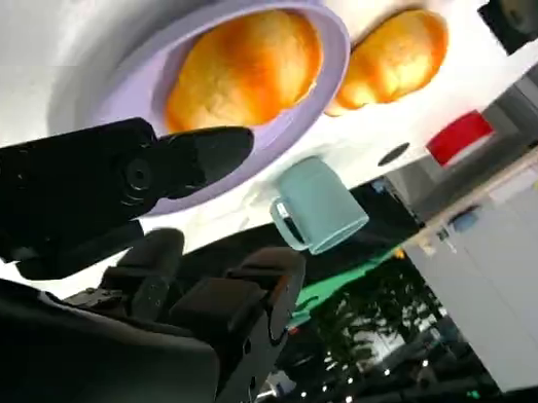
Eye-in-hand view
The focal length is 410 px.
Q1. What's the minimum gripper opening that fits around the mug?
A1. about 9.0 centimeters

